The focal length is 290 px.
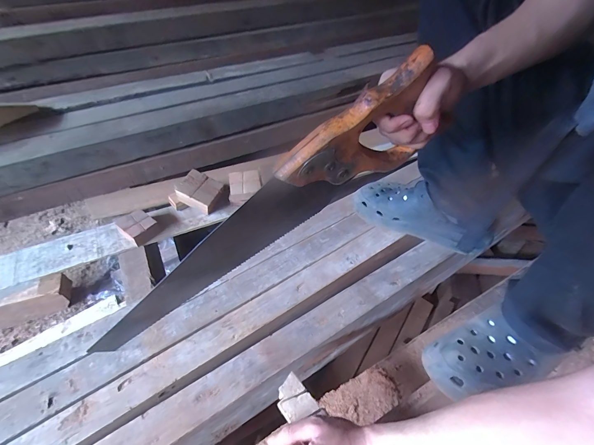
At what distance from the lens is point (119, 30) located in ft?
3.420

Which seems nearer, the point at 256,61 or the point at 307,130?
the point at 307,130

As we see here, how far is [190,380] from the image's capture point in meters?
0.410

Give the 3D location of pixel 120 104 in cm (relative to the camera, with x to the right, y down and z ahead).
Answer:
(-59.2, -39.5, 98.4)

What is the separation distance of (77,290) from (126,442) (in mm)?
815

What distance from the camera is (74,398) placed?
0.391 meters

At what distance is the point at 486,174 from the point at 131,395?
596 millimetres

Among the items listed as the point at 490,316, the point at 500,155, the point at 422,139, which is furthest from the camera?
the point at 500,155

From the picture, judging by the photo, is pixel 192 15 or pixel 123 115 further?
pixel 192 15

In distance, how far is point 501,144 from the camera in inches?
16.81

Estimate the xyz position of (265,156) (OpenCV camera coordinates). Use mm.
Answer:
(-117, -243, 1076)

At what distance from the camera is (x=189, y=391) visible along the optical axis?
39.3 cm

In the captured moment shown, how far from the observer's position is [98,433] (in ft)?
1.210

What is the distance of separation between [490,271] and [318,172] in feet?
3.087

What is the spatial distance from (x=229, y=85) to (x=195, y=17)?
39.2cm

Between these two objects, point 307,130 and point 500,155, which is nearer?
point 500,155

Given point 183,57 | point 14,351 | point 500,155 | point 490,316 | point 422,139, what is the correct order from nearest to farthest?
point 422,139
point 490,316
point 500,155
point 14,351
point 183,57

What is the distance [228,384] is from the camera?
1.307 feet

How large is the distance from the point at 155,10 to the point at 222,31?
257 mm

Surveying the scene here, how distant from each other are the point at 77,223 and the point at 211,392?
116.9cm

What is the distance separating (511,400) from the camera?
217 mm

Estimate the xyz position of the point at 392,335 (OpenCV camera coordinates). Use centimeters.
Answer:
(26.1, 31.1, 80.6)

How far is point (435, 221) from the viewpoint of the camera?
1.713 ft
